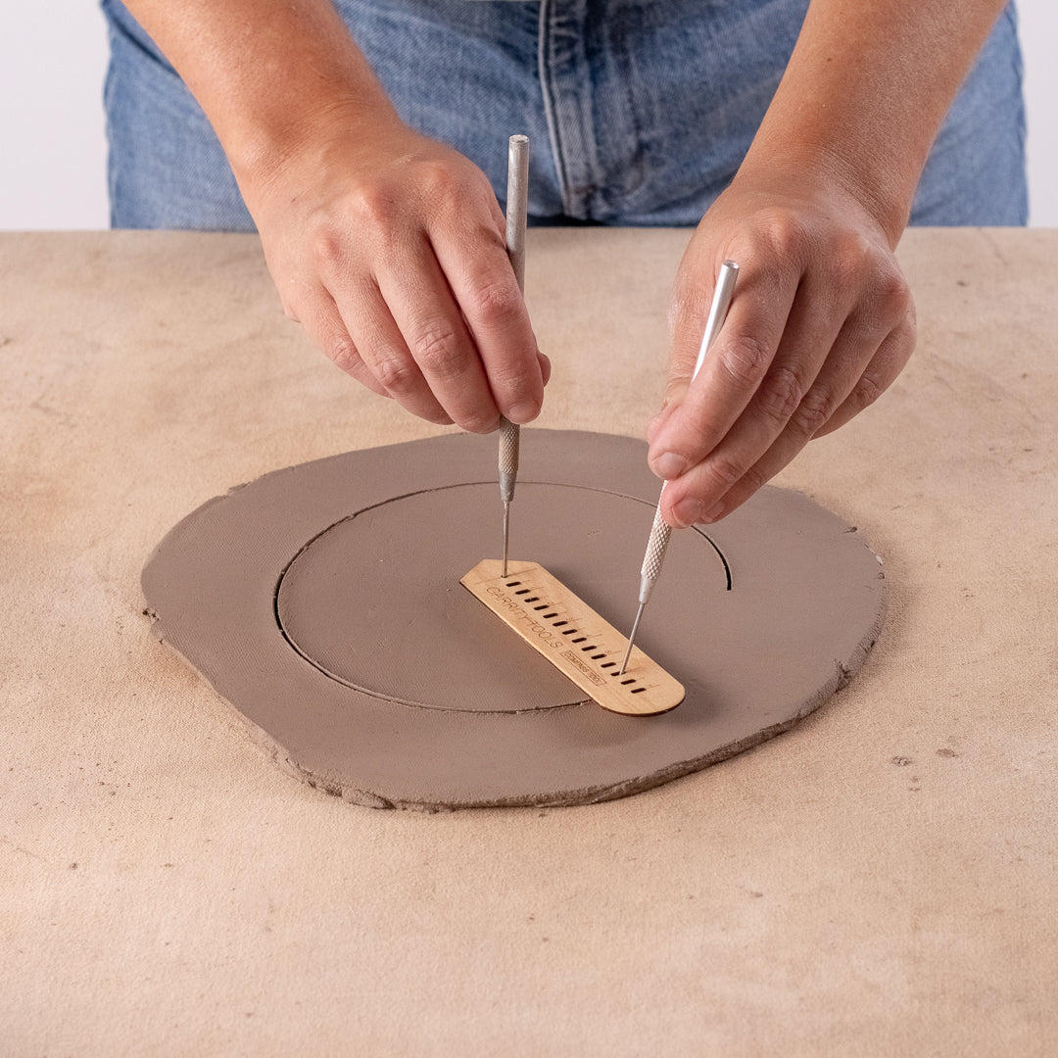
The metal needle tool seen at [518, 272] sits 629 mm from the camera.
The object referred to as the metal needle tool seen at [518, 272] is roughly 147 mm long.
